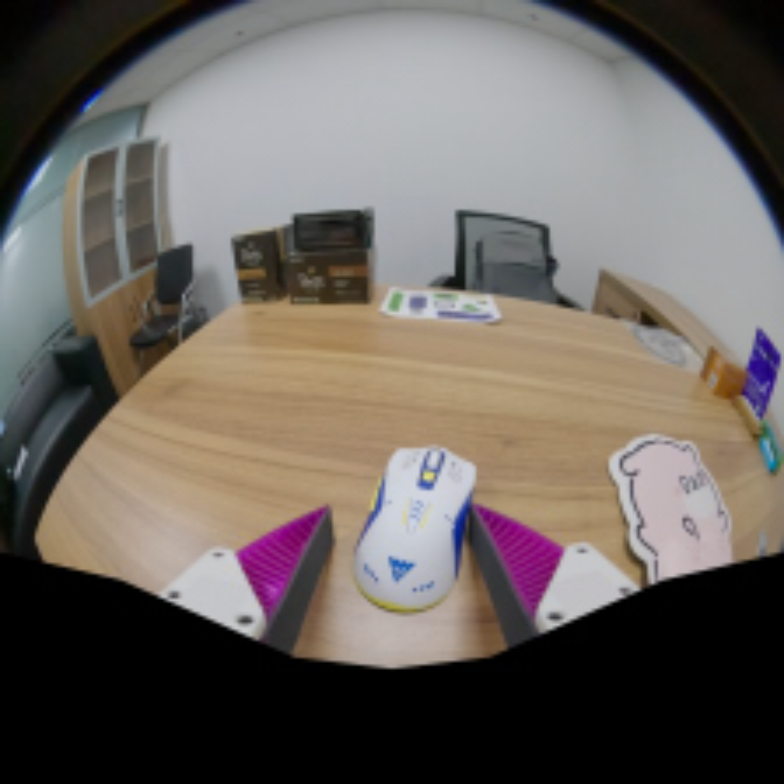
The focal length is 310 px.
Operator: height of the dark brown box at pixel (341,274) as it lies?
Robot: around 3.6 in
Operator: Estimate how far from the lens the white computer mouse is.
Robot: around 5.6 in
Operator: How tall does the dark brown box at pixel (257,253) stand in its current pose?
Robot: around 5.4 in
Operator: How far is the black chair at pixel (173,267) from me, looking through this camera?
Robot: around 60.0 in
